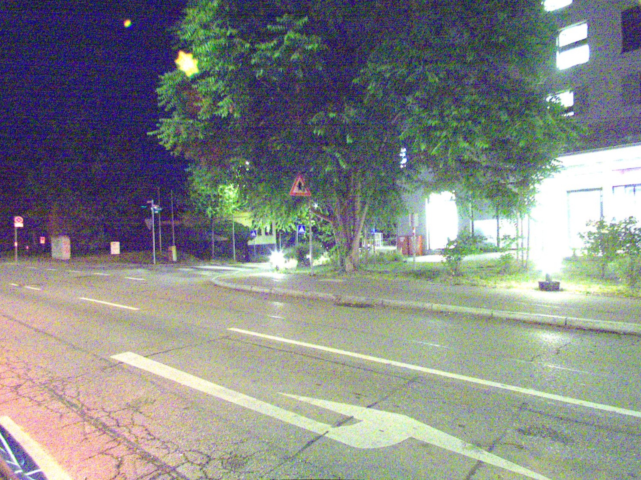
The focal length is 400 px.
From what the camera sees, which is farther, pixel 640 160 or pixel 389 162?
pixel 640 160

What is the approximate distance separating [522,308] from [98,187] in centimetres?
3590

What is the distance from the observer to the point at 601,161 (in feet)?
58.2

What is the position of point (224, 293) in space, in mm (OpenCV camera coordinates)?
(-2593, 1398, 10786)

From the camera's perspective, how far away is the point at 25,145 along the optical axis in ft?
125

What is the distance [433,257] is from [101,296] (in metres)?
16.9

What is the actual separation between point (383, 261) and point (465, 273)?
816 centimetres

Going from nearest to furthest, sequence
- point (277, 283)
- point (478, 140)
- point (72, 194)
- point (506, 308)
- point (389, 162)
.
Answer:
point (506, 308) < point (478, 140) < point (389, 162) < point (277, 283) < point (72, 194)

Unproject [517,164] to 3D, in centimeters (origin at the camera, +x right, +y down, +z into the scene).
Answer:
(554, -207, 1127)

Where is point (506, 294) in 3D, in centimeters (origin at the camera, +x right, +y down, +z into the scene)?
(385, 109, 827)

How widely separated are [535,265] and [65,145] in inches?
1209

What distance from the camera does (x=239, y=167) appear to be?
1165cm

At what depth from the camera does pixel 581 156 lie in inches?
646

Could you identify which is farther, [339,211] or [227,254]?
[227,254]

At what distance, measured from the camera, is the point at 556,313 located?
653 cm

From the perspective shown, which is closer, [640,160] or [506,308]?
[506,308]

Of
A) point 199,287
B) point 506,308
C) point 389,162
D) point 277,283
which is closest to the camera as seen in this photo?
point 506,308

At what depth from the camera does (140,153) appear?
3218 centimetres

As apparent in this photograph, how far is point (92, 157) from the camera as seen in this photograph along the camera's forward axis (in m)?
31.9

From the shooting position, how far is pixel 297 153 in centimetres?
1190

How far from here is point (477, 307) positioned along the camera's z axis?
23.9ft

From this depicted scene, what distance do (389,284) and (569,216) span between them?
524 inches

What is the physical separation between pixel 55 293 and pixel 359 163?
911 cm
